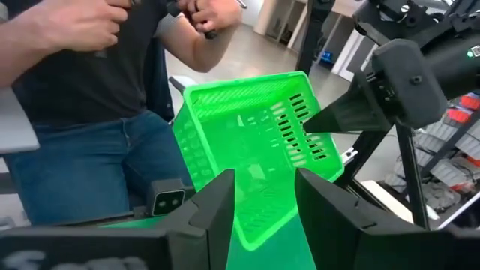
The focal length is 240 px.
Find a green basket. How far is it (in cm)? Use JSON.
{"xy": [242, 116], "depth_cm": 26.1}
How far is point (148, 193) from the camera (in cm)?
33.2
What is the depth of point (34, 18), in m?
0.353
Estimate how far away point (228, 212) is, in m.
0.084
